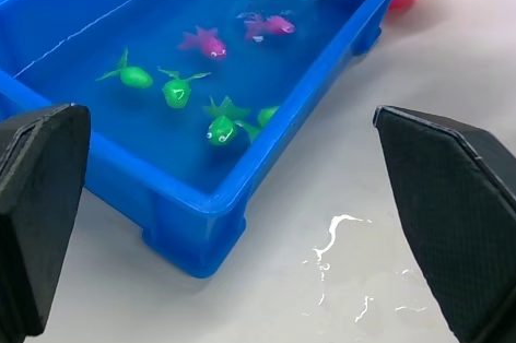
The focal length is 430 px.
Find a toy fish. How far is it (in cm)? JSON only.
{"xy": [207, 42], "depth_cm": 33.6}
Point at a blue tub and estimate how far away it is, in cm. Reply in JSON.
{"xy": [20, 37], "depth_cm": 27.9}
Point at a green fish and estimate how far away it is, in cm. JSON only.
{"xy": [176, 91], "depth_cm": 28.5}
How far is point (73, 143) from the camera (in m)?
0.087
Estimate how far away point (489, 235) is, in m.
0.063
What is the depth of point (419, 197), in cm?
8.3
